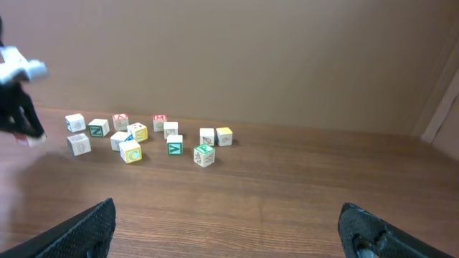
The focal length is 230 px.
Looking at the gripper, you'd find the green-faced cube at (174, 139) off to the left in this shot.
Direction to move the gripper sideways, toward the baseball cube at (204, 151): left.
